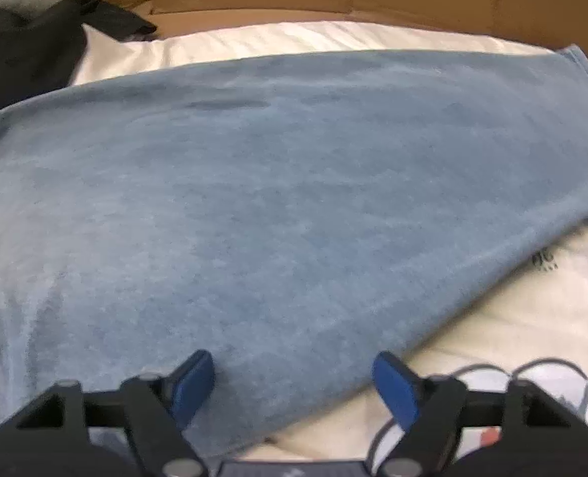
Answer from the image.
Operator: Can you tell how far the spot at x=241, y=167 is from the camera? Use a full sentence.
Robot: The spot at x=241, y=167 has a depth from the camera of 23.1 centimeters.
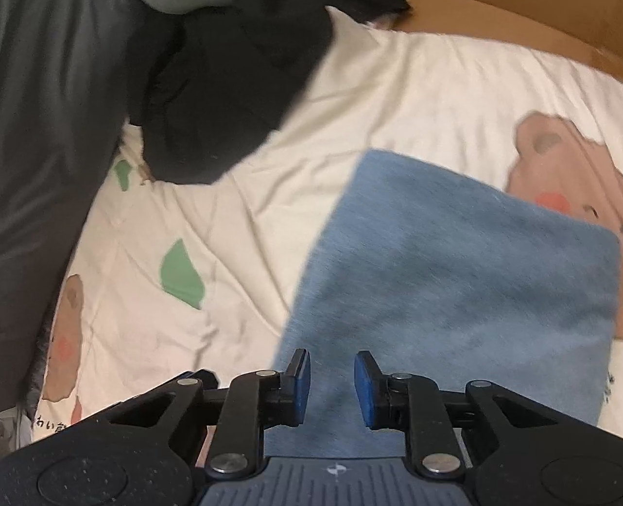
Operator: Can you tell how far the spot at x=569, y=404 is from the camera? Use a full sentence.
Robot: The spot at x=569, y=404 has a depth from the camera of 19.0 centimeters.
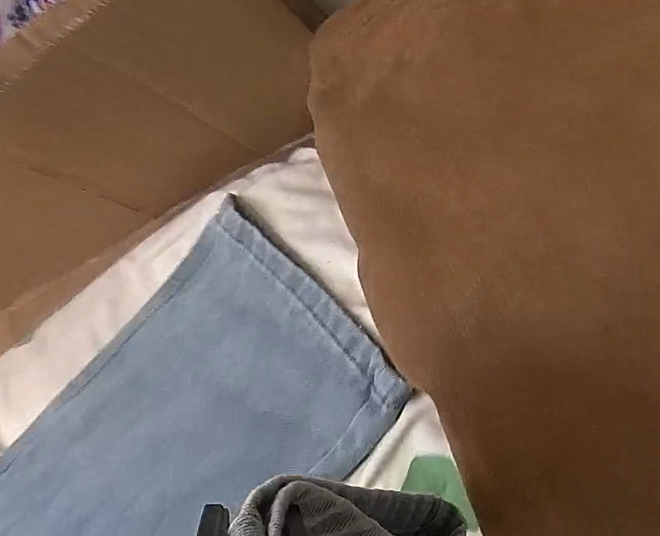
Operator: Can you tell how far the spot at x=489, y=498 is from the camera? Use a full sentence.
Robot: The spot at x=489, y=498 has a depth from the camera of 26.2 centimeters.
